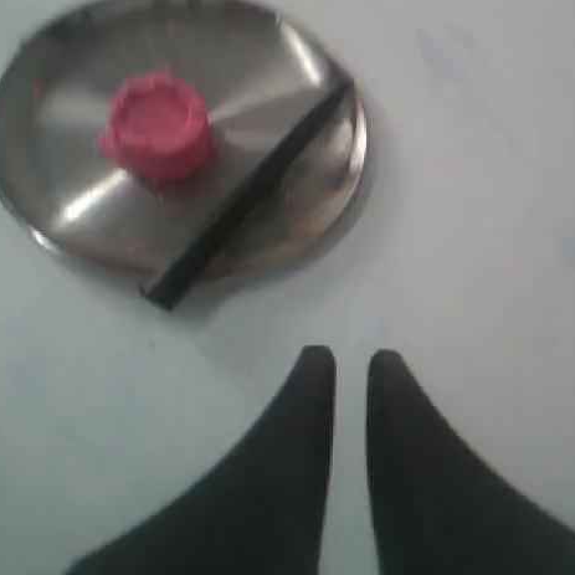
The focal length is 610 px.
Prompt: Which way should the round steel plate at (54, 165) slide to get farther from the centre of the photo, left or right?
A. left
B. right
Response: A

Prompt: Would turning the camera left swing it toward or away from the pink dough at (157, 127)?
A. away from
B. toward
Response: B

